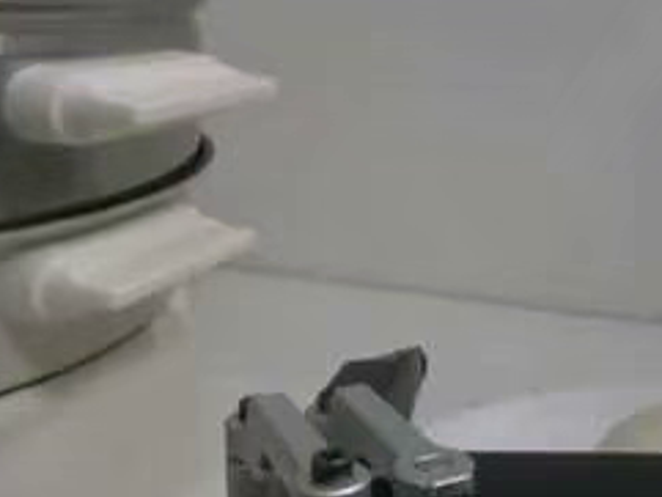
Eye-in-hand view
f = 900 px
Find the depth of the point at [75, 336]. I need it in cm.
35.2 cm
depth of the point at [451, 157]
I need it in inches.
25.1 in
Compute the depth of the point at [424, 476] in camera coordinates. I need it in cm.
15.1 cm
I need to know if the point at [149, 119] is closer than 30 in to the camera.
Yes
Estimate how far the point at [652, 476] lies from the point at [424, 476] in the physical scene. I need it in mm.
42 mm
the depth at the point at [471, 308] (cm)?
64.1 cm
